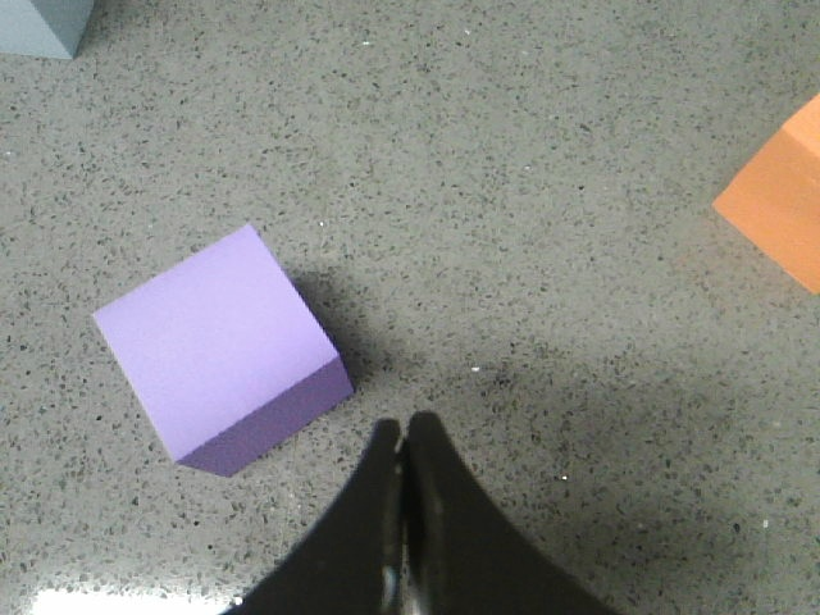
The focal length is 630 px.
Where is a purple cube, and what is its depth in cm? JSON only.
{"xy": [228, 364], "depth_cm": 20.7}
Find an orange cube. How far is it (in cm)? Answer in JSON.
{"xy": [770, 199], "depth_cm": 26.3}
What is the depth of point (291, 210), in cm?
29.2
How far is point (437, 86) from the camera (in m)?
0.317
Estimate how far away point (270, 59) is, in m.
0.322
